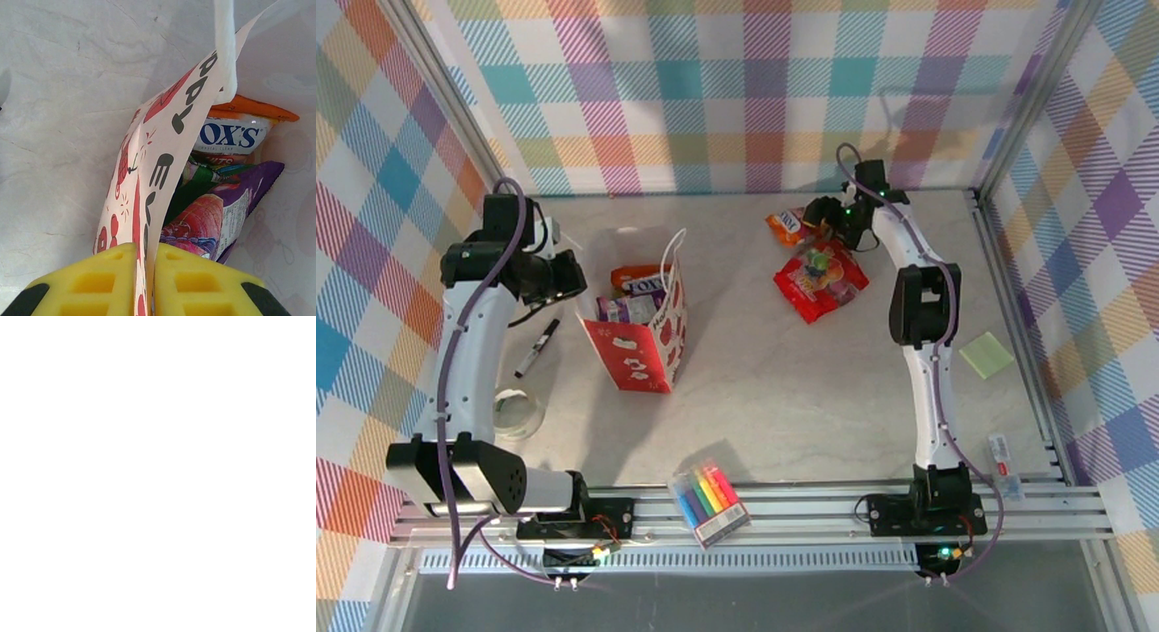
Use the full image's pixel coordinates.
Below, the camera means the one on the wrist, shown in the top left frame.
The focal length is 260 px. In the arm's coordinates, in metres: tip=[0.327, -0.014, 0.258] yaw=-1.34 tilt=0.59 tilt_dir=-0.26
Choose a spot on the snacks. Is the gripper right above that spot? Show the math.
Snacks: at (205, 174)
Spot straight below the gripper: (85, 198)
Error right in the image ≈ 0.094 m
Error up in the image ≈ 0.029 m
Image right, in the arm's axes = (cos(yaw), sin(yaw)) = (cos(-1.34), sin(-1.34)) = (0.229, -0.973)
Image up, in the arm's axes = (-sin(yaw), cos(yaw)) = (0.973, 0.229)
Move = error right × image right + error up × image up = 0.094 × (0.229, -0.973) + 0.029 × (0.973, 0.229) = (0.050, -0.085) m
Target = tip + move = (0.327, -0.014) + (0.050, -0.085) = (0.377, -0.099) m
Distance to move = √(0.050² + (-0.085)²) = 0.099 m
Lined up (within 0.02 m)? 0.099 ≥ 0.02, so no
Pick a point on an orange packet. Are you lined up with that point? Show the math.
Orange packet: at (245, 128)
Spot straight below the gripper: (85, 198)
Error right in the image ≈ 0.131 m
Error up in the image ≈ 0.070 m
Image right, in the arm's axes = (cos(yaw), sin(yaw)) = (cos(-1.34), sin(-1.34)) = (0.229, -0.973)
Image up, in the arm's axes = (-sin(yaw), cos(yaw)) = (0.973, 0.229)
Move = error right × image right + error up × image up = 0.131 × (0.229, -0.973) + 0.070 × (0.973, 0.229) = (0.098, -0.111) m
Target = tip + move = (0.327, -0.014) + (0.098, -0.111) = (0.425, -0.125) m
Distance to move = √(0.098² + (-0.111)²) = 0.148 m
Lined up (within 0.02 m)? 0.148 ≥ 0.02, so no
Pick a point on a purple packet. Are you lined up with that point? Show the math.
Purple packet: at (245, 191)
Spot straight below the gripper: (85, 198)
Error right in the image ≈ 0.112 m
Error up in the image ≈ 0.015 m
Image right, in the arm's axes = (cos(yaw), sin(yaw)) = (cos(-1.34), sin(-1.34)) = (0.229, -0.973)
Image up, in the arm's axes = (-sin(yaw), cos(yaw)) = (0.973, 0.229)
Move = error right × image right + error up × image up = 0.112 × (0.229, -0.973) + 0.015 × (0.973, 0.229) = (0.040, -0.106) m
Target = tip + move = (0.327, -0.014) + (0.040, -0.106) = (0.367, -0.120) m
Distance to move = √(0.040² + (-0.106)²) = 0.113 m
Lined up (within 0.02 m)? 0.113 ≥ 0.02, so no
